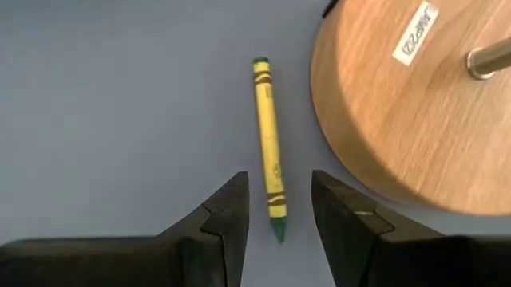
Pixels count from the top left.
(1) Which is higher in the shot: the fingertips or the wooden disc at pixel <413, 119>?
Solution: The wooden disc at pixel <413, 119>.
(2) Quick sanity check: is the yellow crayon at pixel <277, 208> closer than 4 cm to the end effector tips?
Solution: Yes.
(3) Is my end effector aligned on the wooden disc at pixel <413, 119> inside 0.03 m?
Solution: No.
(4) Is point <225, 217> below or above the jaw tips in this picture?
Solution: Below.
